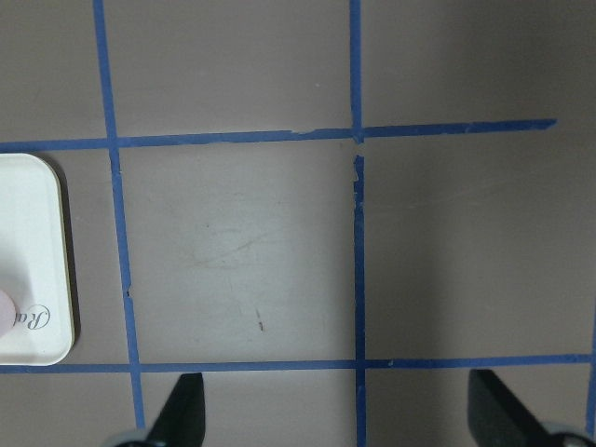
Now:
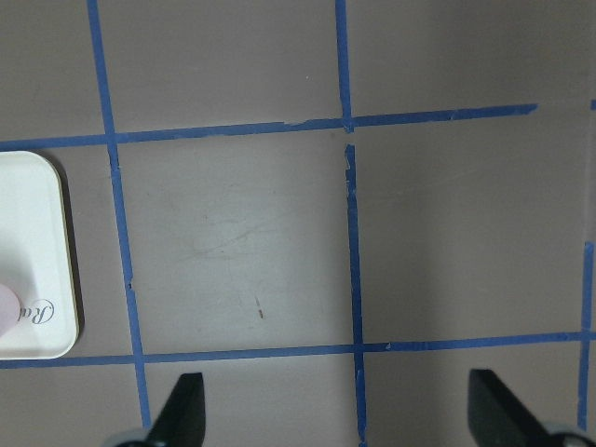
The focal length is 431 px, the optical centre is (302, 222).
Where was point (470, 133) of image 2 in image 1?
[484, 147]
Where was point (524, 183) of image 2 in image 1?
[538, 201]
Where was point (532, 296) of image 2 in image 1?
[541, 317]
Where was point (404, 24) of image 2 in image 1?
[419, 33]
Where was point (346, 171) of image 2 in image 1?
[354, 183]
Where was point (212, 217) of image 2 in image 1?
[214, 226]
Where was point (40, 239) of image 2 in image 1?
[37, 243]
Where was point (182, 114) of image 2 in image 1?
[186, 119]
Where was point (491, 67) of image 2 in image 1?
[508, 80]
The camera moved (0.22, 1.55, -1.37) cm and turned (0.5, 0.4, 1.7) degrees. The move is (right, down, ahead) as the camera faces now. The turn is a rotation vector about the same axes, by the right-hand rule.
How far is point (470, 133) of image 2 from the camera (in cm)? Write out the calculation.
Match in image 1: (484, 147)
Lens distortion: small
Without the rotation = (484, 147) rotated by (-0.5, -0.4, -1.7) degrees = (478, 146)
Disparity in y = 146 - 133 = 13 px
Pixels from centre = 146 - 222 = -76 px
Depth = (focal length * move down - pixels from centre * move ahead) / disparity = (431 * 1.55 - (-76) * (-1.37)) / 13 = (668.05 - 104.12) / 13 = 563.93 / 13 = 43.4 cm
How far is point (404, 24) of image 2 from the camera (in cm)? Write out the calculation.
Match in image 1: (419, 33)
Lens distortion: small
Without the rotation = (419, 33) rotated by (-0.5, -0.4, -1.7) degrees = (410, 34)
Disparity in y = 34 - 24 = 10 px
Pixels from centre = 34 - 222 = -188 px
Depth = (focal length * move down - pixels from centre * move ahead) / disparity = (431 * 1.55 - (-188) * (-1.37)) / 10 = (668.05 - 257.56) / 10 = 410.49 / 10 = 41.0 cm
